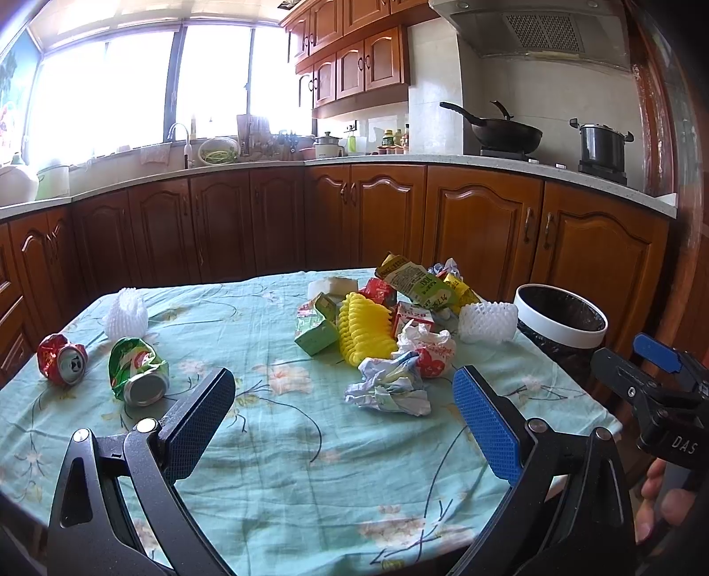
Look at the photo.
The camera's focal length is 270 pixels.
**Question:** Report the depth value at the spot at column 385, row 244. Give it in mm.
**Answer:** Approx. 1226 mm.

**Question:** Would you say the spot at column 512, row 323 is behind the spot at column 529, row 146, depth-wise, from the camera's view? (Y/N)
**Answer:** N.

**Question:** How far is the spot at column 165, row 322 from where the picture was taken (mm)?
**Answer:** Approx. 382 mm.

**Question:** Judging from the image, how far is the spot at column 385, row 244 from the spot at column 165, row 322 (mm)?
**Answer:** Approx. 1011 mm.

**Question:** Which is farther from the spot the photo was taken from, the spot at column 292, row 231 or the spot at column 568, row 328?
**Answer:** The spot at column 292, row 231.

**Question:** How far apart are the spot at column 287, row 181 and the spot at column 292, row 231 in real space, point to point (mm)?
**Answer:** Approx. 316 mm.

**Question:** What's the camera depth reading for the spot at column 287, row 181 (mm)?
**Answer:** Approx. 1557 mm.

**Question:** How far is the spot at column 529, row 146 away from the spot at column 512, row 323 (mm)?
**Answer:** Approx. 931 mm.

